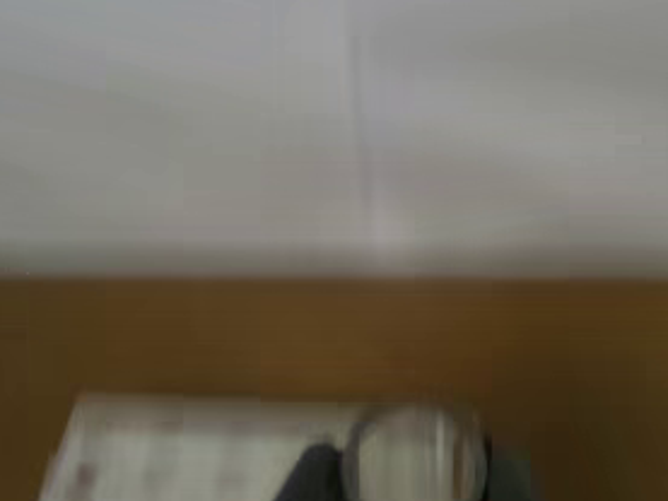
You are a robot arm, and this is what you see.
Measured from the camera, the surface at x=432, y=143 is 432 millimeters away.
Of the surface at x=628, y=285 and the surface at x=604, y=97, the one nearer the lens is the surface at x=604, y=97.
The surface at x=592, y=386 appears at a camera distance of 432 millimeters.
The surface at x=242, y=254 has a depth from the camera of 524 millimeters.
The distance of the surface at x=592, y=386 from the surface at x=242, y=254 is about 235 millimeters.
